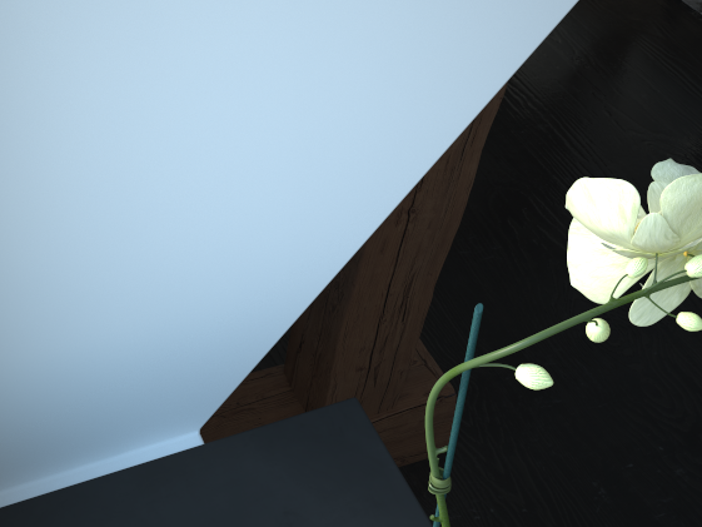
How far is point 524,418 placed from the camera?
2.05 meters

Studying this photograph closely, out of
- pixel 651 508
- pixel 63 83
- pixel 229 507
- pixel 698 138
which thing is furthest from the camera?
pixel 698 138

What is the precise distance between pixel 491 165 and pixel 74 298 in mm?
2044

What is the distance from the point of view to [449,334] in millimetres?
2200

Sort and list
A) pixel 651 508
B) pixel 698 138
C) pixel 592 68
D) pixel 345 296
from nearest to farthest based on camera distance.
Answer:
1. pixel 345 296
2. pixel 651 508
3. pixel 698 138
4. pixel 592 68

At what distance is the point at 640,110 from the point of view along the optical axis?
283 cm

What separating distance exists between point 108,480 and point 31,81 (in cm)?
31

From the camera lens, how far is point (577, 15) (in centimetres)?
317

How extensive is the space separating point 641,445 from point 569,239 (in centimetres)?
178

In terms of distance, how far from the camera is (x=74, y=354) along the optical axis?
68 cm

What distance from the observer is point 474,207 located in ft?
8.21

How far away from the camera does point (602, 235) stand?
1.00 feet

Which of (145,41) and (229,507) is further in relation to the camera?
(229,507)

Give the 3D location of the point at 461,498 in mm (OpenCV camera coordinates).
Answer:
(188, 402, 1911)

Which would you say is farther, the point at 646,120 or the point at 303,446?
the point at 646,120

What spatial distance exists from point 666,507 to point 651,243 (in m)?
1.75

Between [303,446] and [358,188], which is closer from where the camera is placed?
[358,188]

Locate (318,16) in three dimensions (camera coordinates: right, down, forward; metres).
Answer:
(-0.02, -0.13, 0.60)

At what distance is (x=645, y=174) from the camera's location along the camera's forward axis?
263 centimetres

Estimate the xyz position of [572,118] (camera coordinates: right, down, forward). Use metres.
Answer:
(0.55, -0.36, 2.79)

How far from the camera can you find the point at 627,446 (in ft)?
6.62

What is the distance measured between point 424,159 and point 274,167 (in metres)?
0.11

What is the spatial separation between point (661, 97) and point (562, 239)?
0.68 metres
